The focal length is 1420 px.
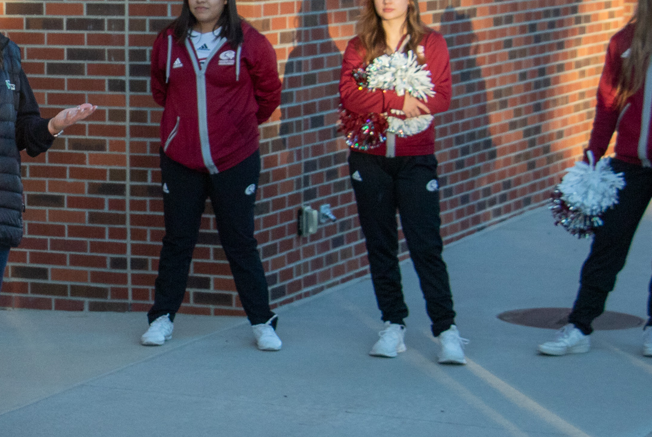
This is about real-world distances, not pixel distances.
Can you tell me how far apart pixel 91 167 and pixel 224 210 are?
1.09 meters

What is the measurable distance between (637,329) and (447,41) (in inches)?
115

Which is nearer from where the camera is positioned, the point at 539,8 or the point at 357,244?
the point at 357,244

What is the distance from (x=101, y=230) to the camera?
8.02 m

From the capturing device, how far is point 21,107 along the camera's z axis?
5.44m

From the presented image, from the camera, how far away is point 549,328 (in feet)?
25.7

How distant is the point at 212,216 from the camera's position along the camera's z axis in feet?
25.8

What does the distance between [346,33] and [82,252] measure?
6.83 ft

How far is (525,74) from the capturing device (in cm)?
1124

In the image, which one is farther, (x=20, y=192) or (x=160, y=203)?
(x=160, y=203)

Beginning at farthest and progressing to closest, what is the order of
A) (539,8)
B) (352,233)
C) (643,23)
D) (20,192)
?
(539,8) → (352,233) → (643,23) → (20,192)

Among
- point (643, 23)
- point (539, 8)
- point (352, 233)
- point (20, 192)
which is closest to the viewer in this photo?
point (20, 192)

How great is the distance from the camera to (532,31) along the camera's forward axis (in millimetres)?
11273

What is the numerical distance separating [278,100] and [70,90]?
1375 mm

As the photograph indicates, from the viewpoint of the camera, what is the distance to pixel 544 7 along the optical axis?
37.6ft

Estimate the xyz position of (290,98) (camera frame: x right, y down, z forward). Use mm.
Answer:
(-201, -683, 8114)

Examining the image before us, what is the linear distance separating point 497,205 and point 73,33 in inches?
165

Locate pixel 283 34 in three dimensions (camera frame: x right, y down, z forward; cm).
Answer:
(-24, -103, 795)

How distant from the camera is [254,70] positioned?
7.19m

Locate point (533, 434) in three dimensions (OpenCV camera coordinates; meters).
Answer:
(0.86, 0.89, 5.90)

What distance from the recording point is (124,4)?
7.79 meters

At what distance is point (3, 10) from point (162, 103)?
1263 millimetres

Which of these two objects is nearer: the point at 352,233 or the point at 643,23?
the point at 643,23
